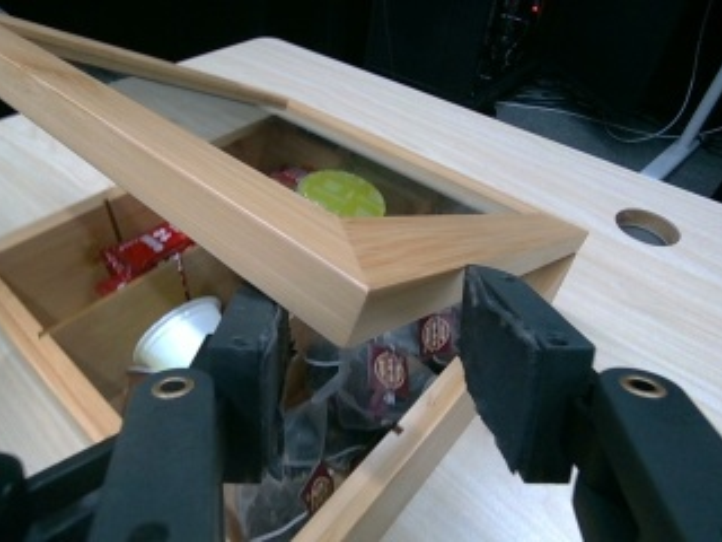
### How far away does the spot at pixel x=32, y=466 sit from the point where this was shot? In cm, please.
23.4 cm, roughly.

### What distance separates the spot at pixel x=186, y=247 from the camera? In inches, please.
The spot at pixel x=186, y=247 sits about 11.1 in away.

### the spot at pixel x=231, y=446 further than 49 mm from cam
yes

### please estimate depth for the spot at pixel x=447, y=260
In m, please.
0.115 m, roughly.

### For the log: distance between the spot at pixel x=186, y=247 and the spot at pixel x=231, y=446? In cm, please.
My estimate is 22.8 cm.

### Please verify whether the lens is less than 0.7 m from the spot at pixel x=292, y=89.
yes

